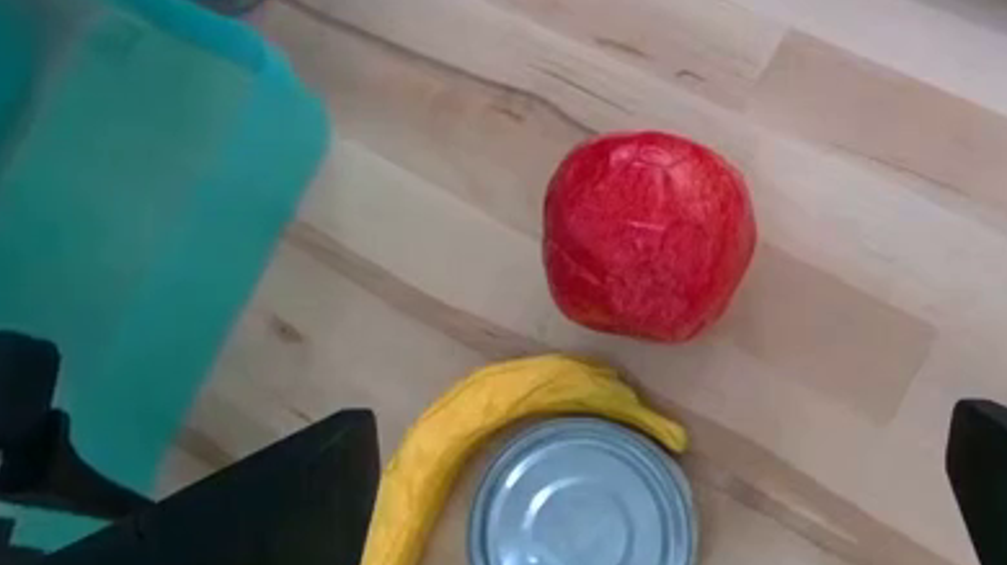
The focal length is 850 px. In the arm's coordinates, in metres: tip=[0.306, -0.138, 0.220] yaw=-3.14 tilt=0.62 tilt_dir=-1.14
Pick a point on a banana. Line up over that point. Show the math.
Banana: pixel (553, 383)
Going straight down, the gripper lands at: (797, 475)
Error right in the image ≈ -0.088 m
Error up in the image ≈ 0.034 m
Image right, in the arm's axes = (cos(yaw), sin(yaw)) = (cos(-3.14), sin(-3.14)) = (-1.000, -0.002)
Image up, in the arm's axes = (-sin(yaw), cos(yaw)) = (0.002, -1.000)
Move = error right · image right + error up · image up = -0.088 · (-1.000, -0.002) + 0.034 · (0.002, -1.000) = (0.088, -0.034) m
Target = tip + move = (0.306, -0.138) + (0.088, -0.034) = (0.394, -0.172) m
Distance to move = √(0.088² + (-0.034)²) = 0.094 m
Lined up before moving (within 0.02 m)? 0.094 ≥ 0.02, so no
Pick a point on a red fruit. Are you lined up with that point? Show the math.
Red fruit: pixel (651, 233)
Going straight down, the gripper lands at: (797, 475)
Error right in the image ≈ -0.039 m
Error up in the image ≈ 0.077 m
Image right, in the arm's axes = (cos(yaw), sin(yaw)) = (cos(-3.14), sin(-3.14)) = (-1.000, -0.002)
Image up, in the arm's axes = (-sin(yaw), cos(yaw)) = (0.002, -1.000)
Move = error right · image right + error up · image up = -0.039 · (-1.000, -0.002) + 0.077 · (0.002, -1.000) = (0.039, -0.077) m
Target = tip + move = (0.306, -0.138) + (0.039, -0.077) = (0.345, -0.215) m
Distance to move = √(0.039² + (-0.077)²) = 0.086 m
Lined up (within 0.02 m)? 0.086 ≥ 0.02, so no
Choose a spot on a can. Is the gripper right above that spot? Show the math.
Can: pixel (584, 506)
Going straight down, the gripper lands at: (797, 475)
Error right in the image ≈ -0.075 m
Error up in the image ≈ -0.012 m
Image right, in the arm's axes = (cos(yaw), sin(yaw)) = (cos(-3.14), sin(-3.14)) = (-1.000, -0.002)
Image up, in the arm's axes = (-sin(yaw), cos(yaw)) = (0.002, -1.000)
Move = error right · image right + error up · image up = -0.075 · (-1.000, -0.002) + (-0.012) · (0.002, -1.000) = (0.075, 0.012) m
Target = tip + move = (0.306, -0.138) + (0.075, 0.012) = (0.381, -0.126) m
Distance to move = √(0.075² + 0.012²) = 0.076 m
Lined up (within 0.02 m)? 0.076 ≥ 0.02, so no
